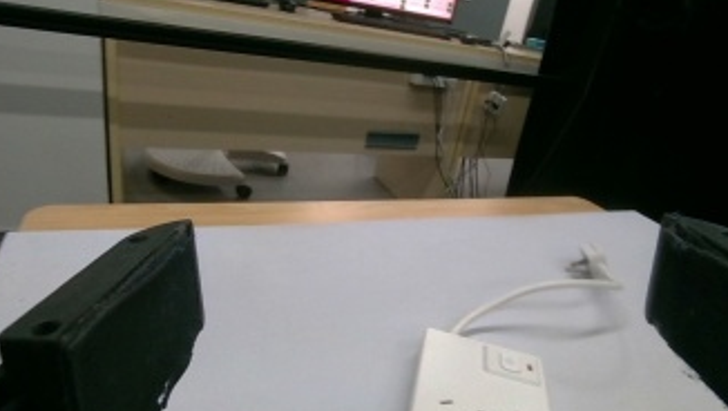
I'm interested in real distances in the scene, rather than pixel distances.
- Say how far the spot at x=378, y=206 is from the spot at x=521, y=369.
- ~33.5 centimeters
- Say the depth of the spot at x=378, y=206.
- ~63.2 centimeters
- Give me the depth of the spot at x=521, y=369.
- ~32.8 centimeters
